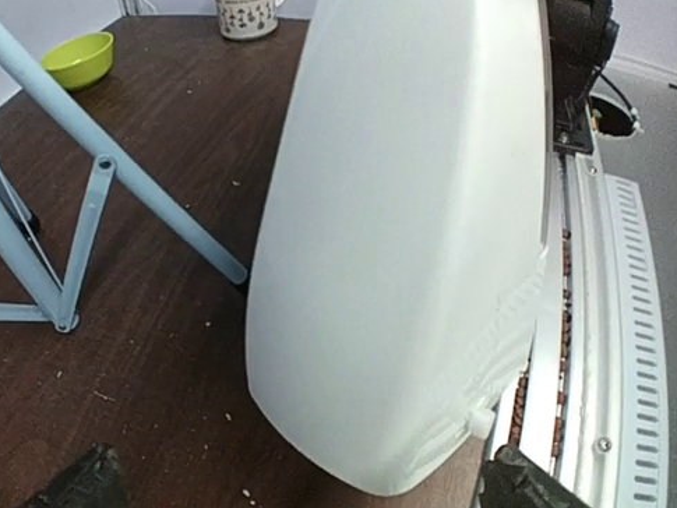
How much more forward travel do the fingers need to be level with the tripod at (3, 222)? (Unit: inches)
5.8 in
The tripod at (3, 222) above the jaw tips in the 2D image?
Yes
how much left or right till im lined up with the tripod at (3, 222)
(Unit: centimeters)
Left by 17.0 cm
